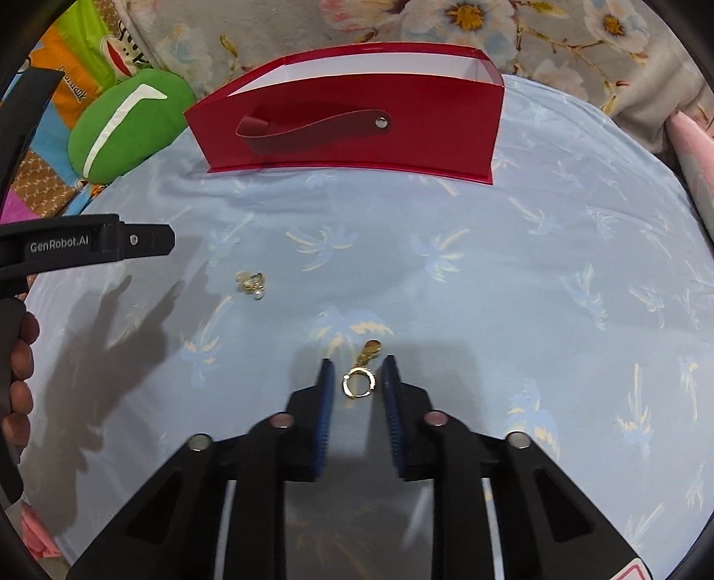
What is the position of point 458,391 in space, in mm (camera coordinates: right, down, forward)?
(46, 42, 117)

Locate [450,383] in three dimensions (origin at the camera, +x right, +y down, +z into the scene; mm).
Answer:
(42, 39, 119)

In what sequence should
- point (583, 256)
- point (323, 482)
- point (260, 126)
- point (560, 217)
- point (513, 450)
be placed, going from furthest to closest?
point (260, 126), point (560, 217), point (583, 256), point (323, 482), point (513, 450)

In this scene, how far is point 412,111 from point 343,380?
0.198 metres

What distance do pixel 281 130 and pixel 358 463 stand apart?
268 mm

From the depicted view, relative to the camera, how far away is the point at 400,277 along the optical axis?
15.8 cm

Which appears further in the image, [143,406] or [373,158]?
[373,158]

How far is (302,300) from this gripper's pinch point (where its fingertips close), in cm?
5.5

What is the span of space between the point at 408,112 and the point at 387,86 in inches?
1.08

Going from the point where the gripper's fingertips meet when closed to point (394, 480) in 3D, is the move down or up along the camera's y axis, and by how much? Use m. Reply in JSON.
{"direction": "down", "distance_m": 0.039}

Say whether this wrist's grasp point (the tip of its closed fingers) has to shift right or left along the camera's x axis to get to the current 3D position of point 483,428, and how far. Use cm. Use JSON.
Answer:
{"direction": "right", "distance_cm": 5.4}

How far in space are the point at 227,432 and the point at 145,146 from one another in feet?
2.210

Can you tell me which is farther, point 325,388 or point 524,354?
point 524,354

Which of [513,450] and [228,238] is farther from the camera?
[228,238]

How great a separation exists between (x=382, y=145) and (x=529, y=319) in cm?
18.2

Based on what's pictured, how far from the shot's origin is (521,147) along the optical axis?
0.253 meters

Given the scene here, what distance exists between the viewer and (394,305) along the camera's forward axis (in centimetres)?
14.7

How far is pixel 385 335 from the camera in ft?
0.452

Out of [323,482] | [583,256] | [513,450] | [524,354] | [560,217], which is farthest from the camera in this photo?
[560,217]

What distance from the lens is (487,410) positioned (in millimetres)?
110

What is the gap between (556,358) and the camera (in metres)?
0.117

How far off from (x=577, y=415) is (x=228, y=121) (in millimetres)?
365

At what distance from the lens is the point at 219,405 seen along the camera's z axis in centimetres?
12.3

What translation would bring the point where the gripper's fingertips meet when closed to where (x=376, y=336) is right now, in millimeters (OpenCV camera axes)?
(8, -18, 9)

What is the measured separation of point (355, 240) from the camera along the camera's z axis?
7.03 inches

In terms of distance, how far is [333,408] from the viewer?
0.119 metres

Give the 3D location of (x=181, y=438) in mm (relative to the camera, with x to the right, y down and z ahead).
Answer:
(-95, 74, 112)
